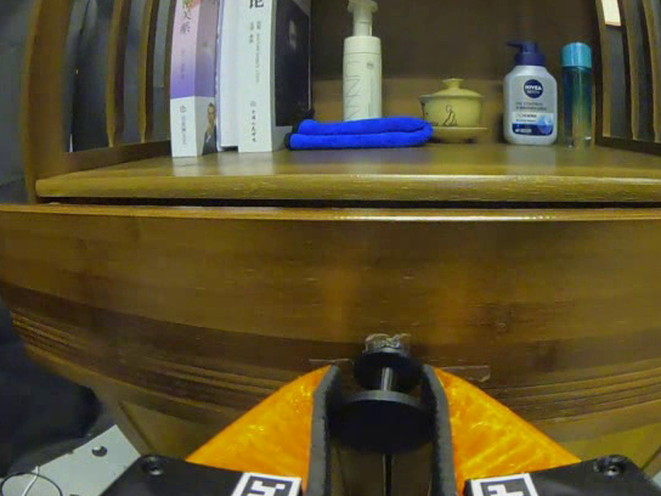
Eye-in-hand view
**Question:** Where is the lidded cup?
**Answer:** It is on the wooden shelf, to the left of the blue and white bottle.

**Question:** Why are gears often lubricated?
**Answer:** Lubrication reduces friction and wear between the gear teeth.

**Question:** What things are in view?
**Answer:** There are books, a folded blue cloth, a white pump bottle, a lidded cup, a blue and white bottle, a slim teal bottle, a wooden cabinet and a gripper holding a drawer knob or near it.

**Question:** What depth does the camera see the countertop stand upright books @ (241, 61) at? Tell me briefly.
**Answer:** Looks like 33 cm.

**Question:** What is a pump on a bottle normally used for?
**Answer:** It is used to dispense the liquid or foam inside by pressing down.

**Question:** Along the viewing direction, how far away is the white pump bottle @ (362, 67)? Answer in a sentence.
**Answer:** I'd say 38 cm.

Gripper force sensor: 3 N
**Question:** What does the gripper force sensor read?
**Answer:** The gripper force sensor reads 3 N.

